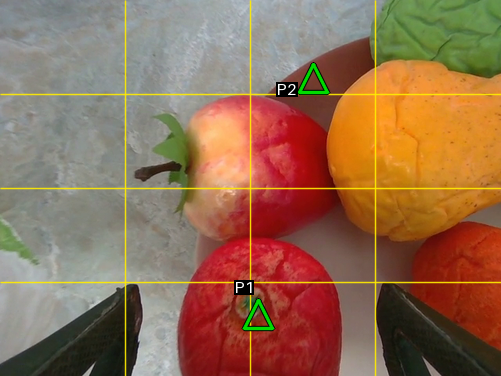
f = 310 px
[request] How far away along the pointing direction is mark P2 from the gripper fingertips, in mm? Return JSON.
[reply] {"result_mm": 104}
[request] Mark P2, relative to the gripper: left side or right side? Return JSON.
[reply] {"result": "right"}
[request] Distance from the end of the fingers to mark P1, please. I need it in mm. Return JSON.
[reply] {"result_mm": 11}
